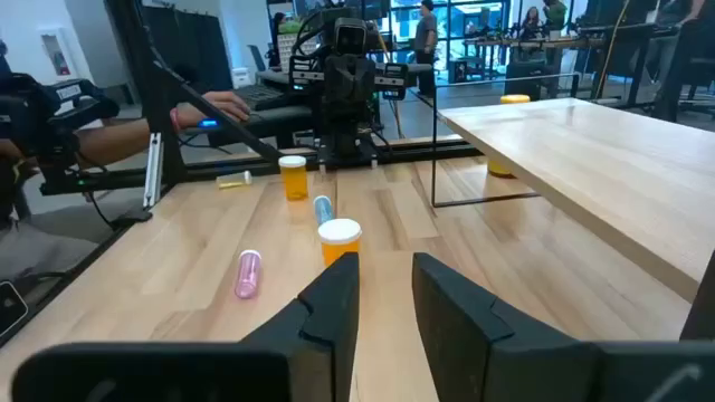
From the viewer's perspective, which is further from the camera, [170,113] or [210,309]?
[170,113]

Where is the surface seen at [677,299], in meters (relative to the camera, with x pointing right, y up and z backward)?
(0.309, -0.093, -0.343)

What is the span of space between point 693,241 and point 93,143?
872 mm

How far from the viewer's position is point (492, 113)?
1.499ft

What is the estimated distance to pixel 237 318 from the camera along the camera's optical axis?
0.365m

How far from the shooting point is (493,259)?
0.423 m

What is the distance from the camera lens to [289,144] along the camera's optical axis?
102.0 cm

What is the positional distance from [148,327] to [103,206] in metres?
0.426

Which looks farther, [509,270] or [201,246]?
[201,246]

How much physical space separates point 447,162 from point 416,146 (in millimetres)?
89

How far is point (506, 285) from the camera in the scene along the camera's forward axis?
381 millimetres

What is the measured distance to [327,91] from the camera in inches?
21.73

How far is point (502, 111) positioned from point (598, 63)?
206.37 inches

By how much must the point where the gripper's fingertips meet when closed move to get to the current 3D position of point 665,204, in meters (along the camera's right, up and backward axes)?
(0.173, 0.017, -0.103)

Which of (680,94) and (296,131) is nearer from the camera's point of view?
(296,131)

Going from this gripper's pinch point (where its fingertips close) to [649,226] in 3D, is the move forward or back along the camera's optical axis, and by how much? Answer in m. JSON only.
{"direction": "forward", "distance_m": 0.084}

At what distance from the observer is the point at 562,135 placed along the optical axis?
352 mm

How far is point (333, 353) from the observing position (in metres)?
0.060

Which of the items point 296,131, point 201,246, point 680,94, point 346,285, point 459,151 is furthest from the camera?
point 680,94

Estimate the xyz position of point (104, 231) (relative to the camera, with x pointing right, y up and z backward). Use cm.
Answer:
(-40.5, -4.7, -58.1)

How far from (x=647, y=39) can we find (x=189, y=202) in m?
5.317

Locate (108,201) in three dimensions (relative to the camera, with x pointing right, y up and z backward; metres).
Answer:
(-0.472, 0.002, -0.689)

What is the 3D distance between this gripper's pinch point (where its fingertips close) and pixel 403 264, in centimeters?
32.8

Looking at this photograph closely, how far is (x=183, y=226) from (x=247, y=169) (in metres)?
0.222

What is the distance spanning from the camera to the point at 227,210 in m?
0.608

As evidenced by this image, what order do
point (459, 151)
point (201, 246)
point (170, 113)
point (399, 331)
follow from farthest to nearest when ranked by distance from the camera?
point (459, 151) > point (170, 113) > point (201, 246) > point (399, 331)

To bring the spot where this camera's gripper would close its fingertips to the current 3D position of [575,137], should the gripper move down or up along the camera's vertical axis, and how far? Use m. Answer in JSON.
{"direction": "up", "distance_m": 0.080}
